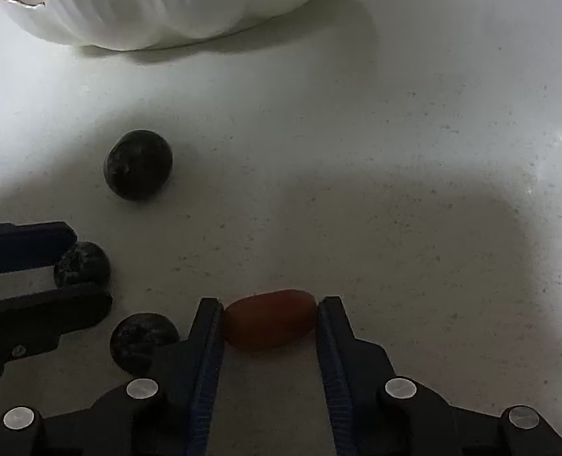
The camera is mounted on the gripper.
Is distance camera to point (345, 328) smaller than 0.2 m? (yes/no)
Yes.

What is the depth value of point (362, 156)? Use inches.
6.6 in.

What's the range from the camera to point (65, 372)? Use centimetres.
12.6 cm.

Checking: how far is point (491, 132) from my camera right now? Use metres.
0.170 m.

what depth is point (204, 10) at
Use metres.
0.175 m.

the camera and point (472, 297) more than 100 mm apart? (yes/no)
Yes.

